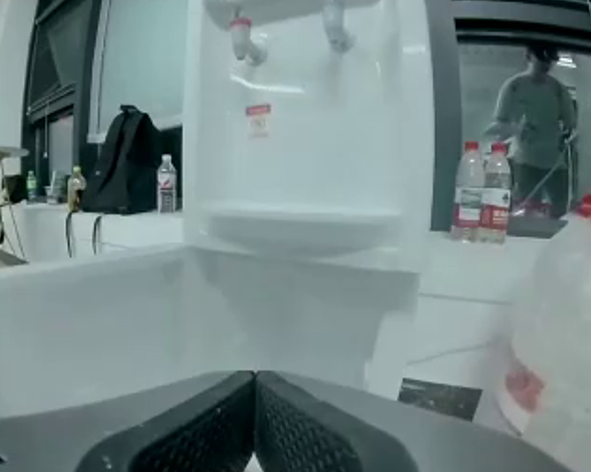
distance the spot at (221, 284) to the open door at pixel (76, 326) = 20.4 centimetres.
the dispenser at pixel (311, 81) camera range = 31.5 centimetres.
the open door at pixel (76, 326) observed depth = 25.2 centimetres.
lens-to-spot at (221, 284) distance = 40.5 centimetres.
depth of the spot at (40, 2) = 136.0 centimetres.
